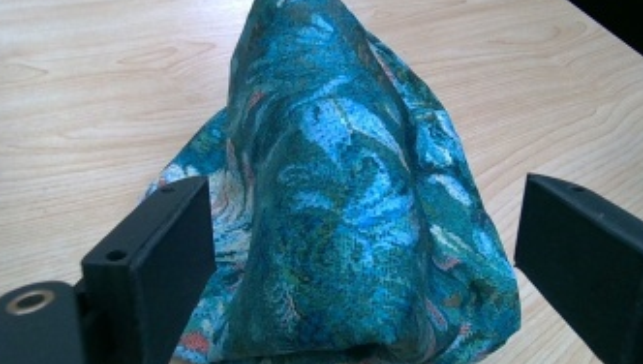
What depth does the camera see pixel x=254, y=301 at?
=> approximately 108 mm
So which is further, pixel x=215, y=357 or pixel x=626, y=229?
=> pixel x=215, y=357
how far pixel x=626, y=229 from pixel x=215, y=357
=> approximately 117 mm
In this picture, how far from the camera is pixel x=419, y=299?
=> approximately 89 mm
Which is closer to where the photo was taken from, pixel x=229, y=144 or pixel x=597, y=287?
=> pixel x=597, y=287
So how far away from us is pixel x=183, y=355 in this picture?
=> approximately 145 mm
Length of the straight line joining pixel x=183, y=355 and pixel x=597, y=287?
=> approximately 126 mm
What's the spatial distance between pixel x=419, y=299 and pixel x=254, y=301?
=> approximately 43 mm
